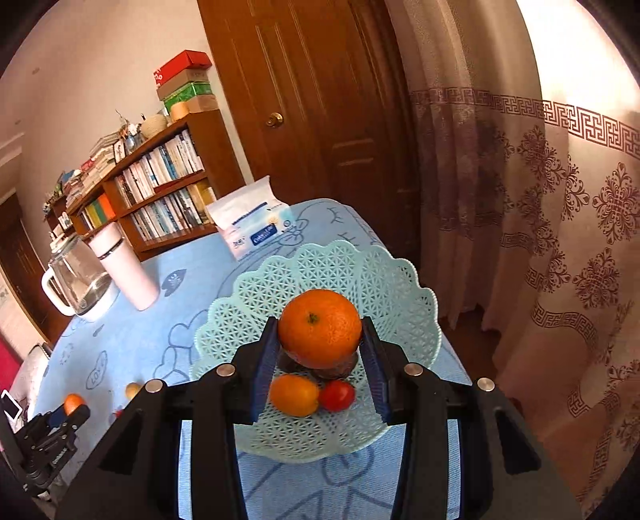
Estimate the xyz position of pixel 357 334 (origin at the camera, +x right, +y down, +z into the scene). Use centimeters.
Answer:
(1.8, 3.2, 10.6)

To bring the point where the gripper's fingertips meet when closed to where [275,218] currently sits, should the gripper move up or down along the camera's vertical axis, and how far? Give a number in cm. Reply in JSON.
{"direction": "up", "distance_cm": 11.1}

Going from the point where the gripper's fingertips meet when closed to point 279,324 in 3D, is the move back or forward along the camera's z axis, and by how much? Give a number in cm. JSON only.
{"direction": "back", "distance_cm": 1.8}

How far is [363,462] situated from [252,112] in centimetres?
121.1

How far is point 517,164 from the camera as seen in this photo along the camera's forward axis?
0.451m

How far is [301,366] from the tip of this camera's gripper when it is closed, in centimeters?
8.6

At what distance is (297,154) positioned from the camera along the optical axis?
1049 mm

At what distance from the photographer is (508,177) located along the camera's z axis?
0.485 m

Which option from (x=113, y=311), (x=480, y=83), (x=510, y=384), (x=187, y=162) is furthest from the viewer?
(x=187, y=162)

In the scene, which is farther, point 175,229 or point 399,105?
point 175,229

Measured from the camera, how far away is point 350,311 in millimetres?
108

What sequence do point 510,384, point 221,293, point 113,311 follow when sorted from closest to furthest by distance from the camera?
point 221,293, point 113,311, point 510,384

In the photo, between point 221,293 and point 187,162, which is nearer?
point 221,293

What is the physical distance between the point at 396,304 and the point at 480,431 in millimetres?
173

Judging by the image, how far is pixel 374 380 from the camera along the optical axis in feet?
0.272

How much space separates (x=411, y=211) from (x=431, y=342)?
1086 mm

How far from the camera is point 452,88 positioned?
1.459 feet

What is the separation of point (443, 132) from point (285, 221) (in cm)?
52.2

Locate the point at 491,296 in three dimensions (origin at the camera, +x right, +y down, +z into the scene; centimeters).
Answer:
(63.2, 12.6, 72.9)

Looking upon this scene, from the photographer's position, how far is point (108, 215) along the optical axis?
1232mm

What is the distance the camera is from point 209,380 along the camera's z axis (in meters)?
0.069

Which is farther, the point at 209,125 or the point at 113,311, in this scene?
the point at 209,125

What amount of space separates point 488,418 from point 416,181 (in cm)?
114.6

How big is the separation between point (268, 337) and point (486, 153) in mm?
753

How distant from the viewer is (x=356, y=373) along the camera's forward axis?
198mm

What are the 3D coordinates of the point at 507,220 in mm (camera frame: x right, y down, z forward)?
(553, -122, 551)

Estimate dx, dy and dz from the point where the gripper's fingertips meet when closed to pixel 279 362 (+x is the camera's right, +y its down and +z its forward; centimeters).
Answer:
(-3.4, 5.1, 7.0)
